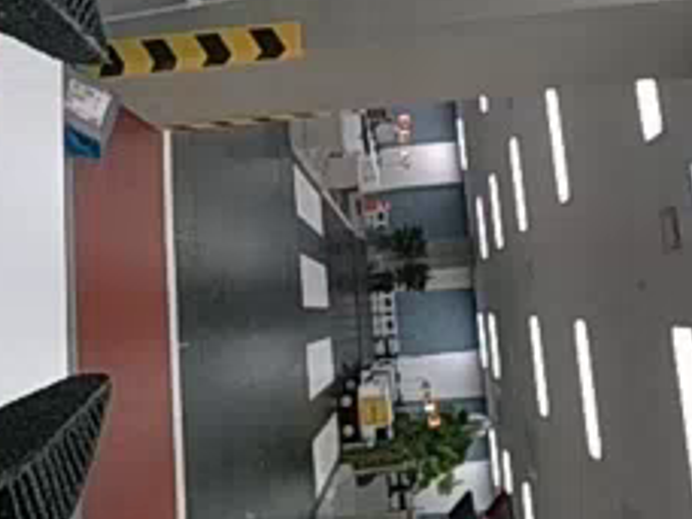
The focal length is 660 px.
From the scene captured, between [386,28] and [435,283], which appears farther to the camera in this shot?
[435,283]

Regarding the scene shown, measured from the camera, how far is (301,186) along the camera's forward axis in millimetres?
7472

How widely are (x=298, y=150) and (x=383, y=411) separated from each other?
145.54 inches

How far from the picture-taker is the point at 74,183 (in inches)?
90.46

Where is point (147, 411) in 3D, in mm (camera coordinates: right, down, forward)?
(-818, 623, 2788)

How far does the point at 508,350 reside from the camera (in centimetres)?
956.9

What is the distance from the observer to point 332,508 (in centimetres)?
680.6

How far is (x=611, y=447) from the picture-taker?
5.758 meters

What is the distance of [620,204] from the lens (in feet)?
15.782

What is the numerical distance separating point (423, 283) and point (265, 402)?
6.572 meters

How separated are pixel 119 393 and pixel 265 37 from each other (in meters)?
1.425

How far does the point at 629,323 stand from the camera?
490.1cm

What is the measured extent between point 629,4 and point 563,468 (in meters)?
6.880

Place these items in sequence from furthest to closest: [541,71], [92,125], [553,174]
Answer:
[553,174] → [541,71] → [92,125]

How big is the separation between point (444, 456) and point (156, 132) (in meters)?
6.968

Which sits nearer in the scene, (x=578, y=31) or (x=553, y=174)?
(x=578, y=31)

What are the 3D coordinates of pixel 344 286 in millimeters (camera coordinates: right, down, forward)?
(-15, 419, 10499)

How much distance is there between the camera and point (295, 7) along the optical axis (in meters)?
2.186

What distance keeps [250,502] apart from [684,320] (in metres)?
2.869

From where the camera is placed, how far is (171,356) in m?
3.113

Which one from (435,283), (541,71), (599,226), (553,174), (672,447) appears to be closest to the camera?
(541,71)

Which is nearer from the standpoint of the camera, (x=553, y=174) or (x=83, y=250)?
(x=83, y=250)

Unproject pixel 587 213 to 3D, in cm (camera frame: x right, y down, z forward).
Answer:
(214.7, -40.7, 577.8)
